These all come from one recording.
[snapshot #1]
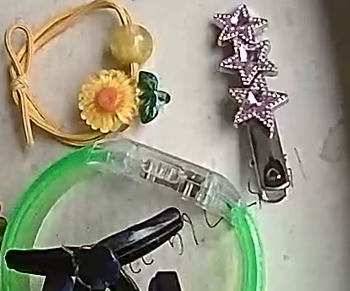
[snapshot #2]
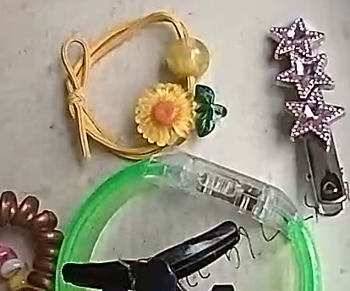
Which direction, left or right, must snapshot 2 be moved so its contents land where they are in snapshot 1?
left

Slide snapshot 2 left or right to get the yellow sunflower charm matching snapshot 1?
left

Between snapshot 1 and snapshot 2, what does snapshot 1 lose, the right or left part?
left

